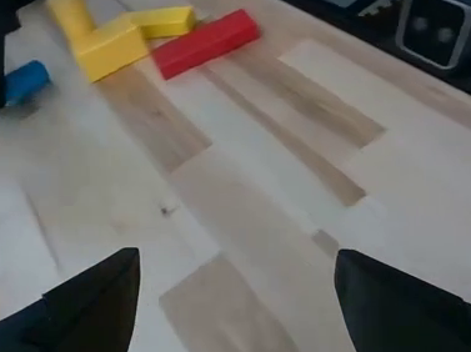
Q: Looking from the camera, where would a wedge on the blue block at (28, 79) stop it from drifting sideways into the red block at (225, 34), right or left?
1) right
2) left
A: 1
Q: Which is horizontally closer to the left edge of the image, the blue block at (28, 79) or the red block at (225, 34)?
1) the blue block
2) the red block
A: 1
